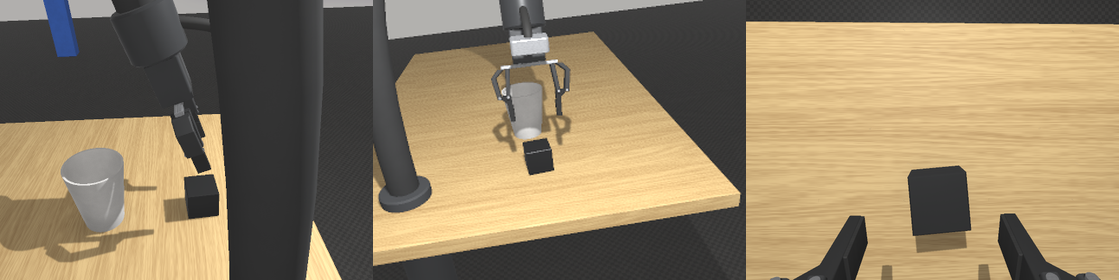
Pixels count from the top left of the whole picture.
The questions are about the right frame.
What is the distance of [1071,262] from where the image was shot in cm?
24.1

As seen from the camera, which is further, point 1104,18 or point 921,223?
point 1104,18

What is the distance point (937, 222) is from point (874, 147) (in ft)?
0.32

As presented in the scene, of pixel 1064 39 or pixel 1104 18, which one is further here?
pixel 1104 18

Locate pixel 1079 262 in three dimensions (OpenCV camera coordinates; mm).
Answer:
(151, 126, 241)

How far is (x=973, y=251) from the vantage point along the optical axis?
0.24 metres

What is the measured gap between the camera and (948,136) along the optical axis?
238mm

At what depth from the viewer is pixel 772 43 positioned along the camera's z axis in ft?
0.77

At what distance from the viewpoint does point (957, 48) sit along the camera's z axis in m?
0.24

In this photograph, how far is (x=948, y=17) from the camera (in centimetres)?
87.9

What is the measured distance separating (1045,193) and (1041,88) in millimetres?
108

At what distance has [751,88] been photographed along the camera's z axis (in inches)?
9.21

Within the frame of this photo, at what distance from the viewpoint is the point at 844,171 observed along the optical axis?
23.6cm

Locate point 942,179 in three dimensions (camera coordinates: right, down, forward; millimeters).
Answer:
(8, 31, 190)

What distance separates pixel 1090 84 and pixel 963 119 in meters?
0.14

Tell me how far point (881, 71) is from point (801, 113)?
9.0 centimetres

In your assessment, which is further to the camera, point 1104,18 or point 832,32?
point 1104,18
